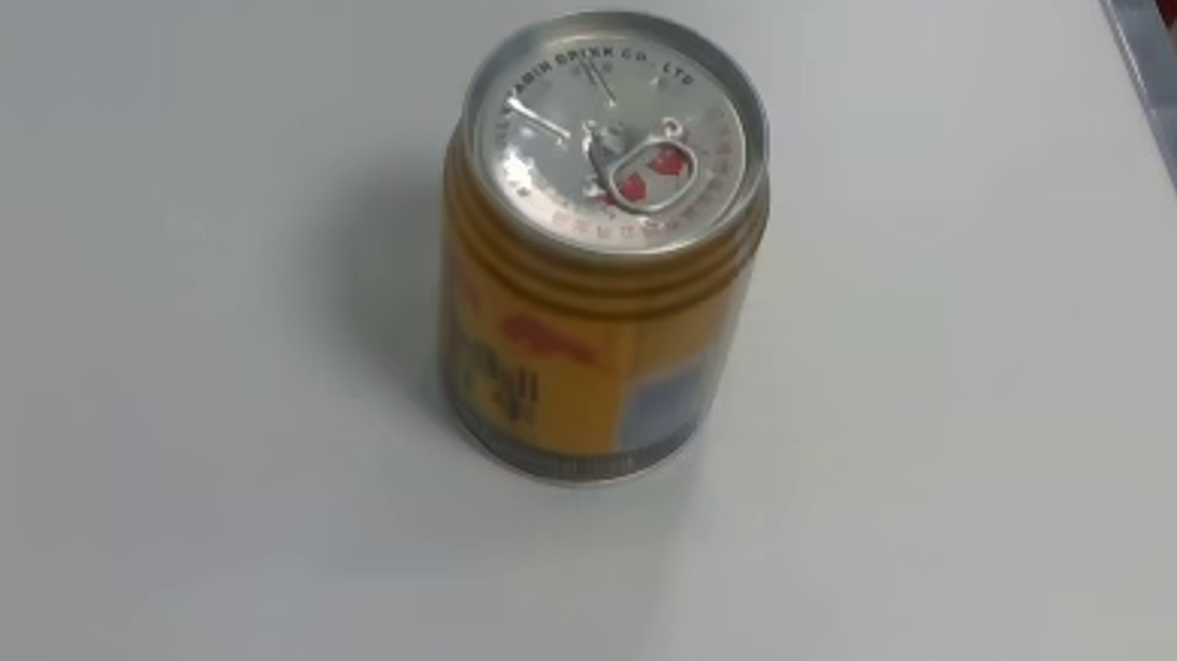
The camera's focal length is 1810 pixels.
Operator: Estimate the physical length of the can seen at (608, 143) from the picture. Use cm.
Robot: 10.3 cm
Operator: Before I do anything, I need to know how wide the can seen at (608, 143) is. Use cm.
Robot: 6.1 cm
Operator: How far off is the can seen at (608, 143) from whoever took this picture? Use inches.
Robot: 13.7 in
